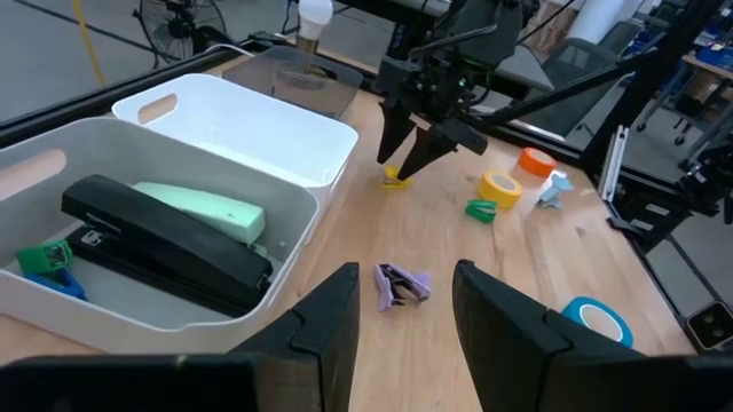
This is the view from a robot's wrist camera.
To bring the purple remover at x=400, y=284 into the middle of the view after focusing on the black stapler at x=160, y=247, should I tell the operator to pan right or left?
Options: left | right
right
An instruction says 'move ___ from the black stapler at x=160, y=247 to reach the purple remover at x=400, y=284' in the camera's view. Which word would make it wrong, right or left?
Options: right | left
left
